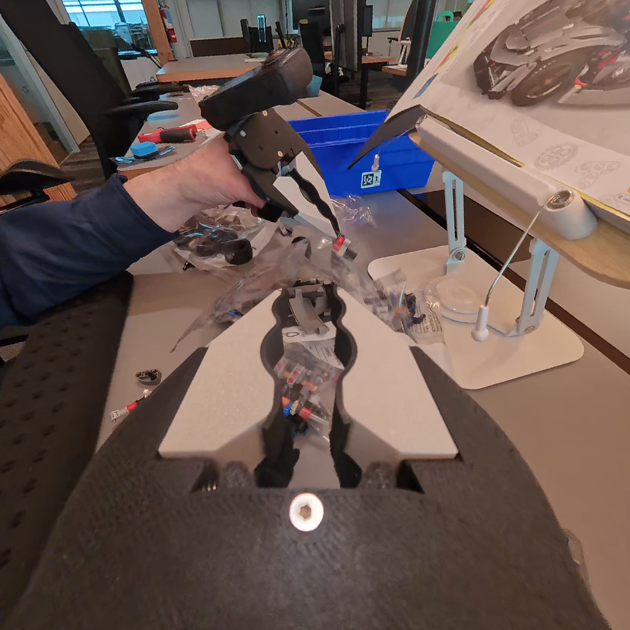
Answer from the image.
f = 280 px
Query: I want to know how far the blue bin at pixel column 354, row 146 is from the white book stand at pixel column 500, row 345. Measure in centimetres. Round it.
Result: 41 centimetres
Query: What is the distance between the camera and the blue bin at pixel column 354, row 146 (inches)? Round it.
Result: 20 inches
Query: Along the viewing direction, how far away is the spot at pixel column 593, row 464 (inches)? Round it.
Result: 9 inches
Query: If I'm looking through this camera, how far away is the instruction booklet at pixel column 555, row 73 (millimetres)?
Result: 199 millimetres
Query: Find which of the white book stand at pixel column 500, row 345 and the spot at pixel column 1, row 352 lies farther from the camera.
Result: the spot at pixel column 1, row 352
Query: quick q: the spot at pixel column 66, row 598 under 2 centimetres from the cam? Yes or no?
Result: no
